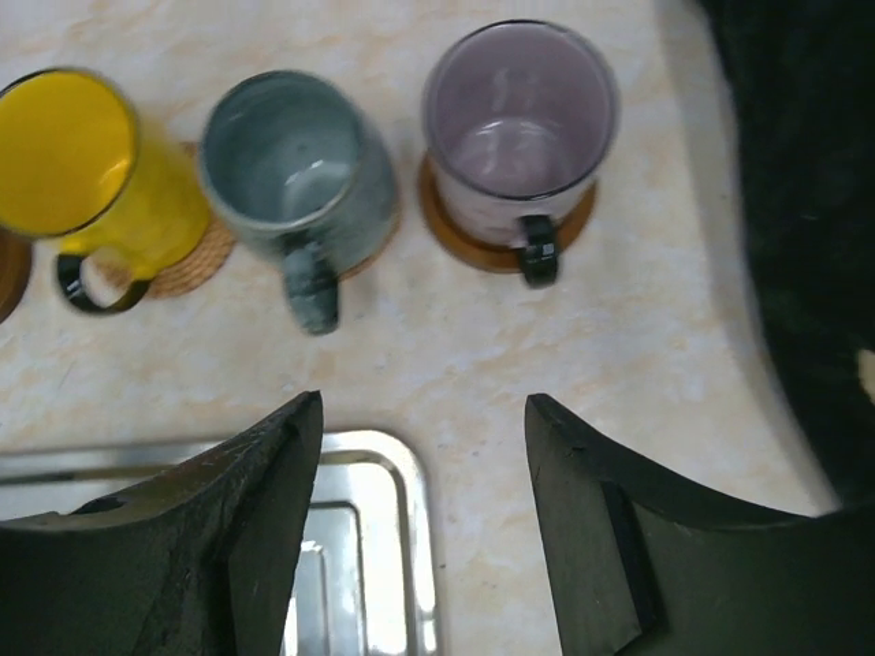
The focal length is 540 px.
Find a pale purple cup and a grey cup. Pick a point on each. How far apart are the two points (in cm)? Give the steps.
Pale purple cup: at (521, 103), depth: about 29.8 cm
Grey cup: at (295, 174), depth: about 32.7 cm
Difference across the image: about 13.7 cm
Depth difference = 32.7 - 29.8 = 2.9 cm
Distance = sqrt(difference across the image^2 + depth difference^2) = sqrt(13.7^2 + 2.9^2) = 14.0 cm
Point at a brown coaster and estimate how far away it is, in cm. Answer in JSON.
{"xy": [490, 258], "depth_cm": 32.1}
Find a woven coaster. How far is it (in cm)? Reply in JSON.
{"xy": [205, 260], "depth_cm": 33.8}
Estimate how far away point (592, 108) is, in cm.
25.6
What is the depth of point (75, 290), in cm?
25.9
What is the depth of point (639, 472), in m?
0.091
